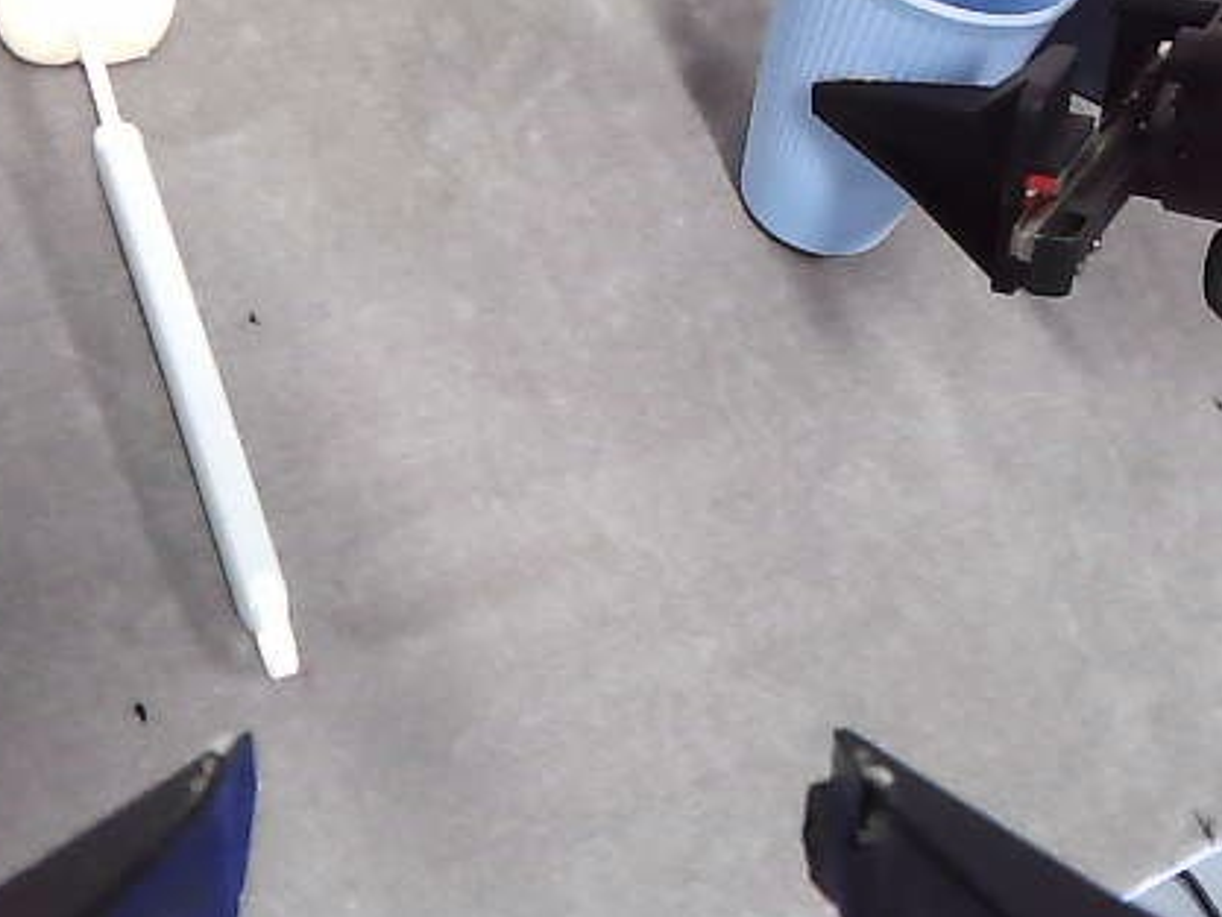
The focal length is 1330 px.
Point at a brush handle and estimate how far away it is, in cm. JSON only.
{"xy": [197, 391], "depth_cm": 35.7}
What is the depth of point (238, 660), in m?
0.350
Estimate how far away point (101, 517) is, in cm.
35.6
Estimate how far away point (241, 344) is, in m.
0.390
